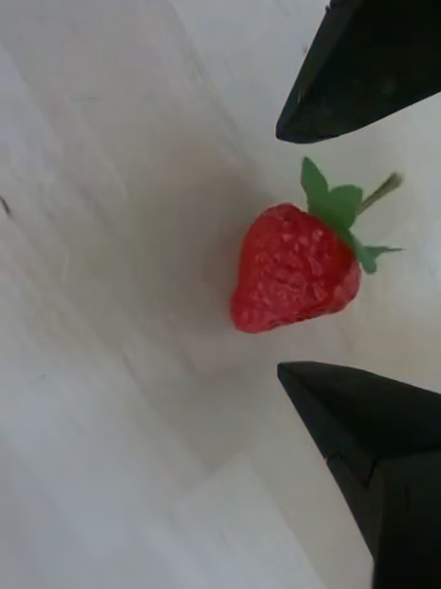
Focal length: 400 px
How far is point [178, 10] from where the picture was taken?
112 millimetres.
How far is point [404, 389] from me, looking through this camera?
Roughly 84 millimetres.
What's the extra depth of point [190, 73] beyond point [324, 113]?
Just about 29 millimetres.
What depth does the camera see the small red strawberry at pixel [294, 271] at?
Depth: 96 millimetres.
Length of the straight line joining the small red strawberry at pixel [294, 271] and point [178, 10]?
The distance is about 82 millimetres.
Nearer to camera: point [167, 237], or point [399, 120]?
Point [399, 120] is closer.
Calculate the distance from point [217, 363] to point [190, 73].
~82 millimetres
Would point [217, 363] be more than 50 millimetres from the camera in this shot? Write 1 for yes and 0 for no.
1
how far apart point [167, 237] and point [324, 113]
About 49 millimetres.
